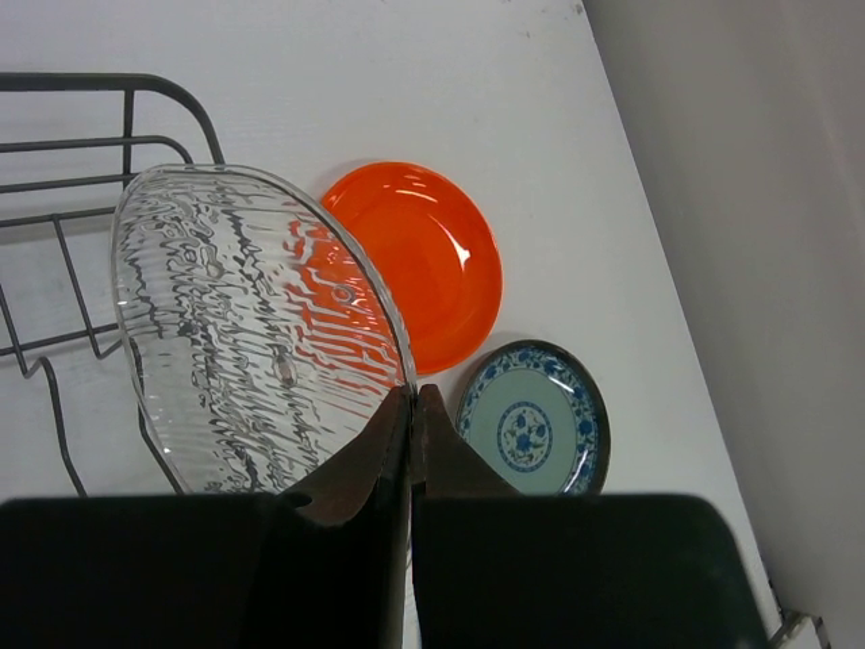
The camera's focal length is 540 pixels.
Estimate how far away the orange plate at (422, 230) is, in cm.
38.4
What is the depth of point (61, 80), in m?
0.196
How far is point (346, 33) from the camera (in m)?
0.395
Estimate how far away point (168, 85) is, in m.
0.214
